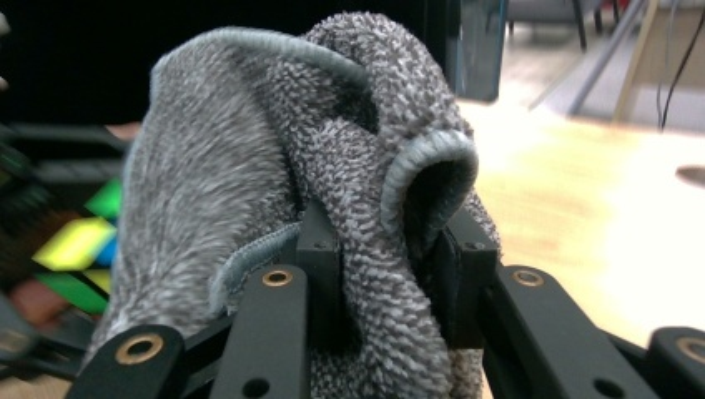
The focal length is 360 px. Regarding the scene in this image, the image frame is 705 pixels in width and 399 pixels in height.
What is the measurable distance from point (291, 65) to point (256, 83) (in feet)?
0.039

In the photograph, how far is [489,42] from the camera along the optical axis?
1691 mm

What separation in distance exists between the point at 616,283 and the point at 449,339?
24.1 centimetres

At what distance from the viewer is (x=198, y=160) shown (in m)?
0.095

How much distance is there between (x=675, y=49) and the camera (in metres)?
1.157

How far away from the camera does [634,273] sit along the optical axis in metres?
0.256

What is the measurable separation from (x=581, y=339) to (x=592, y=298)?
231 millimetres

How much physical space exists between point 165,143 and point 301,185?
3.8 cm

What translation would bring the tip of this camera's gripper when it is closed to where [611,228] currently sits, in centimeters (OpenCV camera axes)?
(20.4, 1.8, 18.2)

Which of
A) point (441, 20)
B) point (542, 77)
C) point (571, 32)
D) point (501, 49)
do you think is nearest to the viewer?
point (441, 20)

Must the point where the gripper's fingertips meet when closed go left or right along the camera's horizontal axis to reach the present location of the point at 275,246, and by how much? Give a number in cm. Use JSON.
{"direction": "left", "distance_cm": 2.8}

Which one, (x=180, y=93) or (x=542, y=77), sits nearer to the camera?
(x=180, y=93)

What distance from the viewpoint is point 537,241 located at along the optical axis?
0.293 m

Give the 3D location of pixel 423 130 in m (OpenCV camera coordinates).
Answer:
(0.014, -0.014, 0.073)

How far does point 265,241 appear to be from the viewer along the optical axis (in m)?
0.093

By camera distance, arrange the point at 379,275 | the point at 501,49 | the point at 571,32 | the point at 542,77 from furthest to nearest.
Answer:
1. the point at 571,32
2. the point at 542,77
3. the point at 501,49
4. the point at 379,275

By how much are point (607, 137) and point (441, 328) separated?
0.441 m

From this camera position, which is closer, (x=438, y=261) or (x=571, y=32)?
(x=438, y=261)

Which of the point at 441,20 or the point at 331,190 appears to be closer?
the point at 331,190

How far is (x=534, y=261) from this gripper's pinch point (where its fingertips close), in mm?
214

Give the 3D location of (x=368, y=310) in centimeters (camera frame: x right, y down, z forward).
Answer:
(0.3, 2.2, 7.1)

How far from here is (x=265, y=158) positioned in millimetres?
96

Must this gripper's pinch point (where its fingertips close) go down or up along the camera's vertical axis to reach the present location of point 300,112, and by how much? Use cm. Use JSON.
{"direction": "up", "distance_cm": 2.9}

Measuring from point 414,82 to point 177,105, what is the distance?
64mm

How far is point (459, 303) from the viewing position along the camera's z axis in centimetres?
7.5

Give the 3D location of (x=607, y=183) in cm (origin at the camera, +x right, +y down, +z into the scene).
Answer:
(24.5, -1.5, 34.3)

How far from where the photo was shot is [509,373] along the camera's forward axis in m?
0.064
